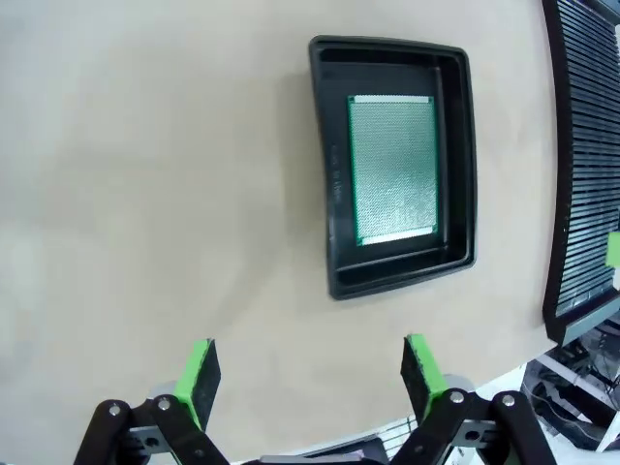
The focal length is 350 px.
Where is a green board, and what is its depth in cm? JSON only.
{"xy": [392, 128], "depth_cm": 27.0}
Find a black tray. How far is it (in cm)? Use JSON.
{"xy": [350, 67], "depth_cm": 24.9}
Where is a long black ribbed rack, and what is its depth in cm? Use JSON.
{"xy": [582, 297], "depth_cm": 37.4}
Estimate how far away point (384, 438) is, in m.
0.538
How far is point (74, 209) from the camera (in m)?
0.217
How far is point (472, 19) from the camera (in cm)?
26.6
